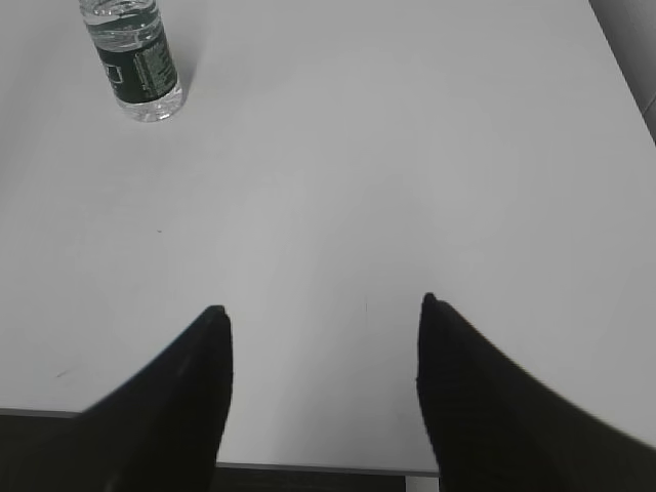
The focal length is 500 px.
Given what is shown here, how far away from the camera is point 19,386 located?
0.326 metres

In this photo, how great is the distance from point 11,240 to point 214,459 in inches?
14.40

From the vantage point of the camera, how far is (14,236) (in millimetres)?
394

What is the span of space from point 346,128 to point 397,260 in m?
0.147

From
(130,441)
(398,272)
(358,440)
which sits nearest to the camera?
(130,441)

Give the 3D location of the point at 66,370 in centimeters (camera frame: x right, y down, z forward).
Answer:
(-17.3, 9.4, 33.2)

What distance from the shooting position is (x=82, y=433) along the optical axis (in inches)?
2.76

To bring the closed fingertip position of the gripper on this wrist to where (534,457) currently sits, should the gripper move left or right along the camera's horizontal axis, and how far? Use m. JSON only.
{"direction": "right", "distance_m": 0.026}

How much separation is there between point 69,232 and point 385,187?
0.255 metres

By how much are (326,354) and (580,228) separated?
22.4 cm

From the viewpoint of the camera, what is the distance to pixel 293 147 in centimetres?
44.9

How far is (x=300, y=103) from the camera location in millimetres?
483

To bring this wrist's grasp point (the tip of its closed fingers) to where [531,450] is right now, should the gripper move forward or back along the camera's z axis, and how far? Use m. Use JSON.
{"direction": "back", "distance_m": 0.056}

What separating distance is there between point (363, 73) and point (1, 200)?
1.126 feet

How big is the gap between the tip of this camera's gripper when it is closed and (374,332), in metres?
0.233

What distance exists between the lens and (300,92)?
492 millimetres

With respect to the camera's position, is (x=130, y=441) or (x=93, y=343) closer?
(x=130, y=441)

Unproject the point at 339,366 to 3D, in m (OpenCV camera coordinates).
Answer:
(0.006, 0.092, 0.333)

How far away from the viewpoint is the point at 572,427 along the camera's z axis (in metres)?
0.070

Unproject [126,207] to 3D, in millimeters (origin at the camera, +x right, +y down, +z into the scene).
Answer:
(-165, -16, 410)

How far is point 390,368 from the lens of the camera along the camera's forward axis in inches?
13.09

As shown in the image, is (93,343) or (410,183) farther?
(410,183)

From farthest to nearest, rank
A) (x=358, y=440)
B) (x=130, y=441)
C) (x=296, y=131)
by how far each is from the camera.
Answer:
1. (x=296, y=131)
2. (x=358, y=440)
3. (x=130, y=441)

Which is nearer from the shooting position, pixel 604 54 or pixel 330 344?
pixel 330 344

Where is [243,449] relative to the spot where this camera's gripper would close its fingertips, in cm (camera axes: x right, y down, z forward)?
(-5.1, 10.8, 18.4)

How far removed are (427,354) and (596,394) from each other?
0.892 feet

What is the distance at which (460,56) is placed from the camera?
522 millimetres
